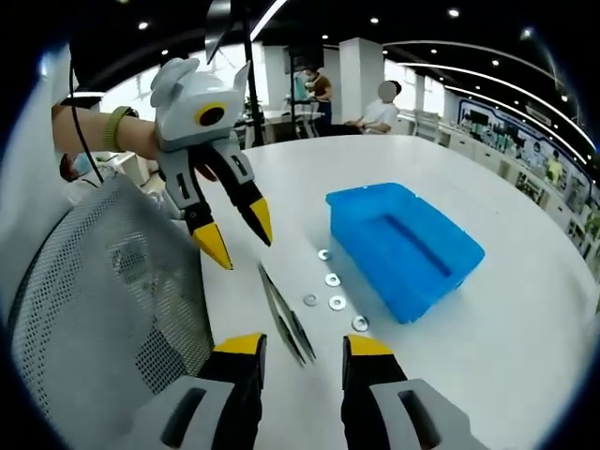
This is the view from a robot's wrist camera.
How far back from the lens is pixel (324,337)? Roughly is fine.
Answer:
16cm
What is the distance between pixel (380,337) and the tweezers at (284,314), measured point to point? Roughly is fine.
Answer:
9cm
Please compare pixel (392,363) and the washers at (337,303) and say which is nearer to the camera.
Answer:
Pixel (392,363)
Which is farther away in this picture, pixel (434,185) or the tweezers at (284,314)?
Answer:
Pixel (434,185)
